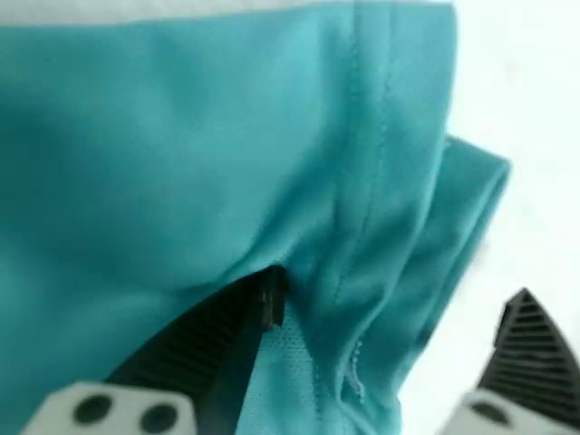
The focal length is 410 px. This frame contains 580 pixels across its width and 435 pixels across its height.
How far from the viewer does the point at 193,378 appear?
0.083 metres

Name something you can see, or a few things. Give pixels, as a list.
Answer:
- teal shirt (181, 137)

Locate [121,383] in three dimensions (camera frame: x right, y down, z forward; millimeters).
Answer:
(-35, 33, 81)

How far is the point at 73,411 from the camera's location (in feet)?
0.230

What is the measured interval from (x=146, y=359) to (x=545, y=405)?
0.080 m

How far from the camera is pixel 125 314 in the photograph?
0.122 m

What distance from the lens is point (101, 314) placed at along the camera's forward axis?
120mm

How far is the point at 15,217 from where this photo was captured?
0.331 ft

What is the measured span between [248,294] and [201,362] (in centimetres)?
2.8

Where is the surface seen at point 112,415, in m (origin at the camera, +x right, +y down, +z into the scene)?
(-0.032, 0.034, 0.070)

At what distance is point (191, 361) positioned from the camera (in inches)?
3.47

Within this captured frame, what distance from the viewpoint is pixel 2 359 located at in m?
0.117

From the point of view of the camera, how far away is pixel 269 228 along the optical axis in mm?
123
